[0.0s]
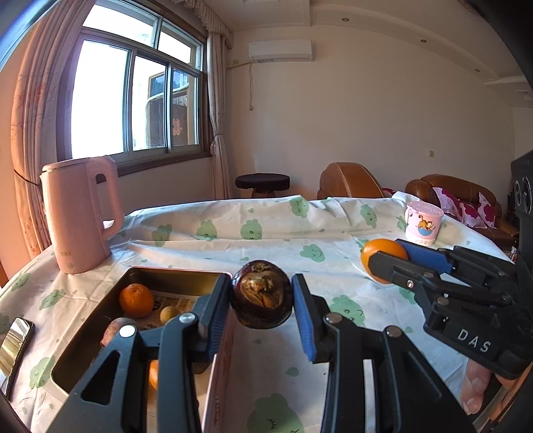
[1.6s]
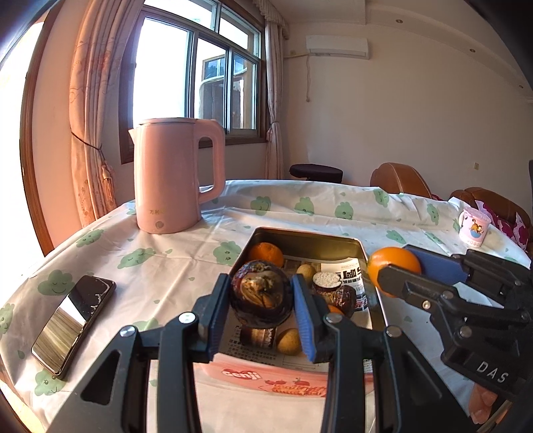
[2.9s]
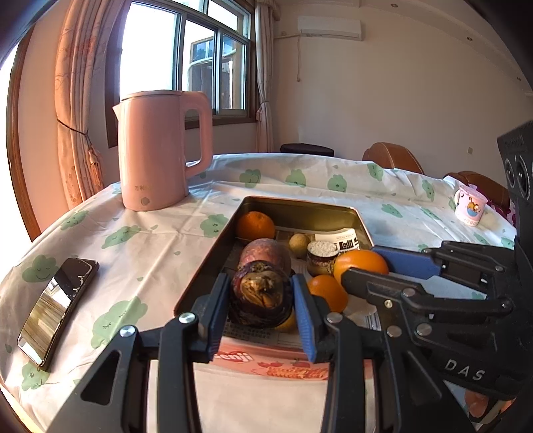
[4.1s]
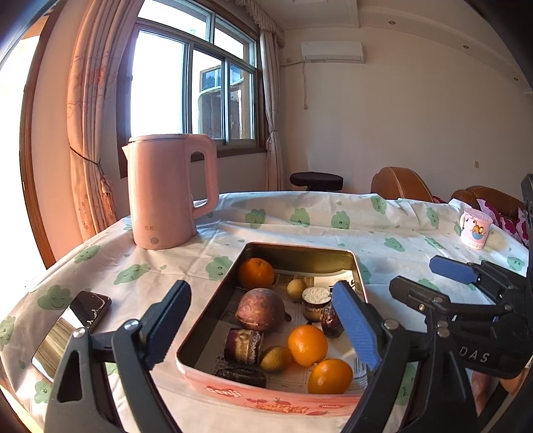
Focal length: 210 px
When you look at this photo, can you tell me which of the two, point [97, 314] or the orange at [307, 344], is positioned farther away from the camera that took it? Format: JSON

{"result": "point [97, 314]"}

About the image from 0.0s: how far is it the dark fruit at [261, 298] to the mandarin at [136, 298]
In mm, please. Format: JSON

{"result_mm": 183}

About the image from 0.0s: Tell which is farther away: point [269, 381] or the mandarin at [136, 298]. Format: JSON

{"result": "mandarin at [136, 298]"}

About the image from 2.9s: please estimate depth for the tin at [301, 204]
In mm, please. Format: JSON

{"result_mm": 262}

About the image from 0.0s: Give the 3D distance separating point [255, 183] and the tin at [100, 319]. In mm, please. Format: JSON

{"result_mm": 2005}

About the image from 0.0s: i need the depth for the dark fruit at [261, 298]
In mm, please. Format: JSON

{"result_mm": 101}

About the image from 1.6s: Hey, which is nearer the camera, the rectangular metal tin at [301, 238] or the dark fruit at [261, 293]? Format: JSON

{"result": "dark fruit"}

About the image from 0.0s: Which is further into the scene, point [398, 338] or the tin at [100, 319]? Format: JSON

{"result": "tin at [100, 319]"}

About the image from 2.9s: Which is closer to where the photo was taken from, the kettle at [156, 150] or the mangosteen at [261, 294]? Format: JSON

{"result": "mangosteen"}

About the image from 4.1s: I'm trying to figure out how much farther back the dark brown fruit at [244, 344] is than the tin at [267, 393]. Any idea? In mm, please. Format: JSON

{"result_mm": 49}

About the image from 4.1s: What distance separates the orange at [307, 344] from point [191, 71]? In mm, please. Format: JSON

{"result_mm": 1721}

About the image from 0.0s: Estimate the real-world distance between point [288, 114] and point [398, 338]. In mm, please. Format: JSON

{"result_mm": 2627}

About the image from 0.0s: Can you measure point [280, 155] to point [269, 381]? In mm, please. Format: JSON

{"result_mm": 2548}

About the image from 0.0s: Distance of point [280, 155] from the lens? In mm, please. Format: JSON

{"result_mm": 2452}

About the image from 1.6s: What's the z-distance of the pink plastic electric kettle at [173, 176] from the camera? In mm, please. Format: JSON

{"result_mm": 335}

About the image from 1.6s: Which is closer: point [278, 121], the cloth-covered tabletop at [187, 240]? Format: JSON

{"result": "cloth-covered tabletop at [187, 240]"}

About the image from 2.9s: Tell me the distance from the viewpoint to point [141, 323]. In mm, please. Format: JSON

{"result_mm": 141}

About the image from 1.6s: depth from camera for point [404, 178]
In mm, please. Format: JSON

{"result_mm": 1185}

